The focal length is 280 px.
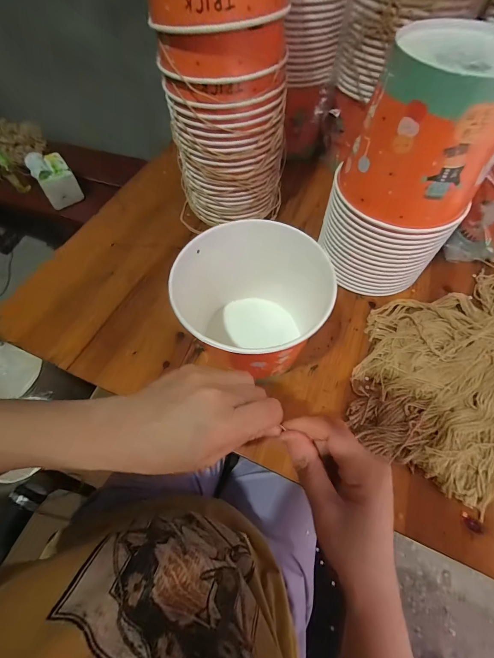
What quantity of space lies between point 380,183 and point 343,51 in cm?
30.2

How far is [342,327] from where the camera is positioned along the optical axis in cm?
40.9

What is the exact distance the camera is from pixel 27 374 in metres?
0.634

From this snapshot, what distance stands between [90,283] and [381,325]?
1.474ft

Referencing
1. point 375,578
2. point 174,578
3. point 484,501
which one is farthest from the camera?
point 484,501

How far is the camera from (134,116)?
1431 mm

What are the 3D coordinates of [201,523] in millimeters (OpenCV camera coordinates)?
(-57, 246, 357)

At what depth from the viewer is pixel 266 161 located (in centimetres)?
42.8

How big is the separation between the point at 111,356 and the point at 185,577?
26.8 centimetres

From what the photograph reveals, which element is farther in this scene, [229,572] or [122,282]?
[122,282]

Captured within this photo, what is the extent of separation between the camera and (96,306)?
0.436 metres

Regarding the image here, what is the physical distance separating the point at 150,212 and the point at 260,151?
0.223 meters

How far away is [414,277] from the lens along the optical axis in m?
0.420

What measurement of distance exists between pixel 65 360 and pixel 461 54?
0.550 metres

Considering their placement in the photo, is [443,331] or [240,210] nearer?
[443,331]

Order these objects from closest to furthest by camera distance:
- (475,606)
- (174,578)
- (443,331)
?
(174,578) → (443,331) → (475,606)

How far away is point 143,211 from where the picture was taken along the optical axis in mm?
509

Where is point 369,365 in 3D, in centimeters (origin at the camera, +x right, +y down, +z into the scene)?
(15.9, 4.8, 36.9)

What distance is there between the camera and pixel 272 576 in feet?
1.208

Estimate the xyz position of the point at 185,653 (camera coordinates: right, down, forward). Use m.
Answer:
(-0.043, 0.227, 0.198)

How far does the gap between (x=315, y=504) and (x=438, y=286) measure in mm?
390

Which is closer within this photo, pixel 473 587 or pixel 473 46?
pixel 473 46

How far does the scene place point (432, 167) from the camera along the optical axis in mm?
274
